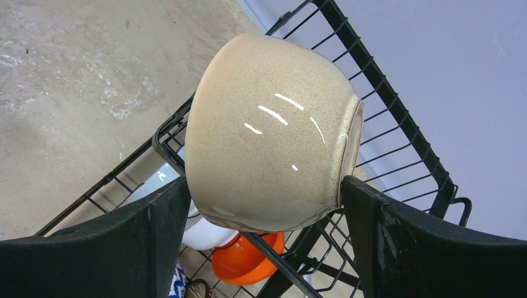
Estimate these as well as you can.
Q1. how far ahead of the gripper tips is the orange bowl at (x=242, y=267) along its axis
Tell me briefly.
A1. 2.0 cm from the fingertips.

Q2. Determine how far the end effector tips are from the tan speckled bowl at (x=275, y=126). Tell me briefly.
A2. Distance is 4.5 cm.

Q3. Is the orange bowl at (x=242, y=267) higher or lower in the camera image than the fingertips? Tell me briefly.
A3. In the camera image, the orange bowl at (x=242, y=267) appears lower than the fingertips.

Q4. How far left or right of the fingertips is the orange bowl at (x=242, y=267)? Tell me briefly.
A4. Roughly 3.2 cm left.

